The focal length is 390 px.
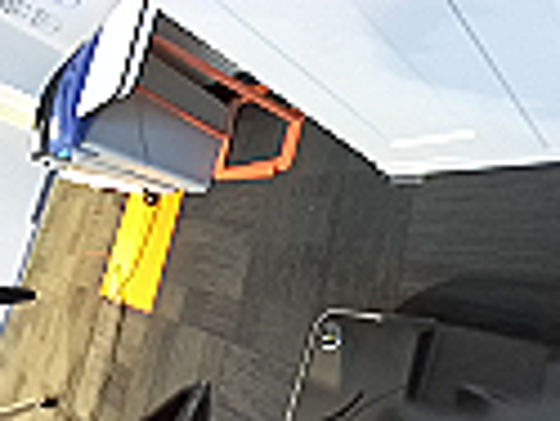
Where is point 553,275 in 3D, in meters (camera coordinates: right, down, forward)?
(0.570, 0.136, 0.823)

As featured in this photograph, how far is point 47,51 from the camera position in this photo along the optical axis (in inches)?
71.76

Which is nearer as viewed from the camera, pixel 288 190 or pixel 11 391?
pixel 288 190

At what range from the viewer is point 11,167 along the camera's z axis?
76.72 inches

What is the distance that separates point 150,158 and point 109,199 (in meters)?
1.22

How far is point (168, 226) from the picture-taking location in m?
1.97

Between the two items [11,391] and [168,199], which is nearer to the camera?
[168,199]

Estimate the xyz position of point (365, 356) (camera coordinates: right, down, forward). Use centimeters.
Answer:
(16.6, 28.4, 76.2)

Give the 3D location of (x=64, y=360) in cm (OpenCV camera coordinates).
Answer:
(-129.7, 90.6, 231.0)

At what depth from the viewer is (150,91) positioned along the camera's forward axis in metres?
1.56

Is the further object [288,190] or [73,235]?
[73,235]

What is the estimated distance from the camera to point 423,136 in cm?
90.1

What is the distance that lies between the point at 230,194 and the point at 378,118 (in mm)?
941

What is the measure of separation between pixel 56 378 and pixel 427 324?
7.897ft

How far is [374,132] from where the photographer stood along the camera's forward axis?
93.3cm

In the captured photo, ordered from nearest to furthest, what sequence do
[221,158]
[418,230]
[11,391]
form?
[418,230] < [221,158] < [11,391]

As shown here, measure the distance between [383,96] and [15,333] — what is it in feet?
11.46

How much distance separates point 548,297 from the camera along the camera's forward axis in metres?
0.82

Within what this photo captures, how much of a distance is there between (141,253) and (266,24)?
1.67 m

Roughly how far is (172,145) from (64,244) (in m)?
1.88

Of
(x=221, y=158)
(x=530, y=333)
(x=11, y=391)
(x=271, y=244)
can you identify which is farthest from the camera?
(x=11, y=391)

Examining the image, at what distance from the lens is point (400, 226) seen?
3.596ft

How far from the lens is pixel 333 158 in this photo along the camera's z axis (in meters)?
1.34
